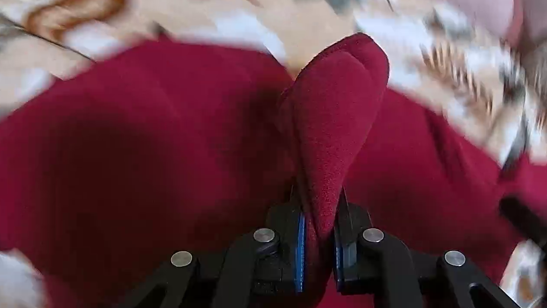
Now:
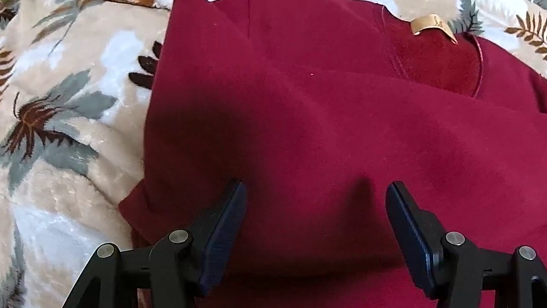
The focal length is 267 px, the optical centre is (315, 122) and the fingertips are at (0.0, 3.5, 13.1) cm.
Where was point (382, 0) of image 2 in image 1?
[269, 40]
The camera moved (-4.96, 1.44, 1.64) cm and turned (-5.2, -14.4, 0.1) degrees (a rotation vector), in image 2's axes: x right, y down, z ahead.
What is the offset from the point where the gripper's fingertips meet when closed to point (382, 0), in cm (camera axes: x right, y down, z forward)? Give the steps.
Match in image 1: (269, 40)
Lens distortion: too large to triangulate
Depth: about 24.0 cm
Right of the camera: about 6.7 cm
Down from the camera: about -12.1 cm
Offset = (right, down, depth) - fingertips = (6.7, -12.1, 24.0) - (0.0, 3.5, 13.1) = (6.7, -15.6, 10.9) cm
Between the fingers? no
